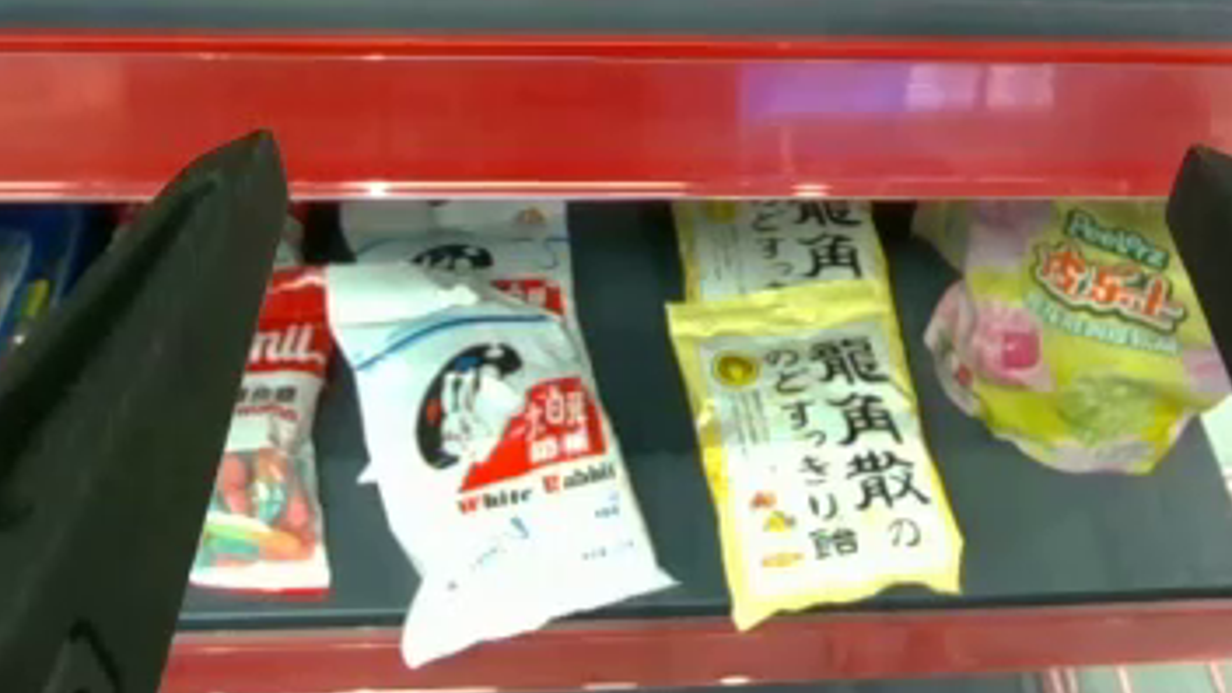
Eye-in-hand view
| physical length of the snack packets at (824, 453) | 0.178 m. |
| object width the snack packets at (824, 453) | 0.120 m. |
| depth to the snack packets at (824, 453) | 0.615 m. |
